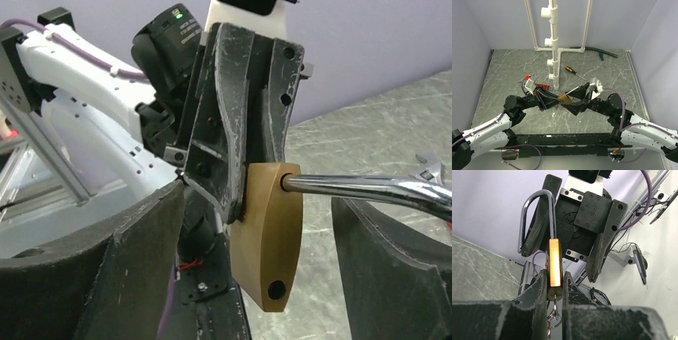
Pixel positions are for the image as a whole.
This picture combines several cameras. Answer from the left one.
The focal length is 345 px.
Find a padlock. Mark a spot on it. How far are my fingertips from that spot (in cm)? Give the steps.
Where the fingertips would meet: at (256, 191), depth ≈ 14.9 cm
Padlock: at (268, 236), depth ≈ 13.3 cm
Forward = object depth − fingertip depth = 13.3 − 14.9 = -1.6 cm
Right of the fingertips ≈ 0.5 cm
Down from the fingertips ≈ 1.5 cm
Total distance = √(forward² + right² + down²) = √((-1.6)² + 0.5² + 1.5²) = 2.2 cm
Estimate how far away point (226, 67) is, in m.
0.200
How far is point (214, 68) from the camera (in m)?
0.206
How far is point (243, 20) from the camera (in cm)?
22.7
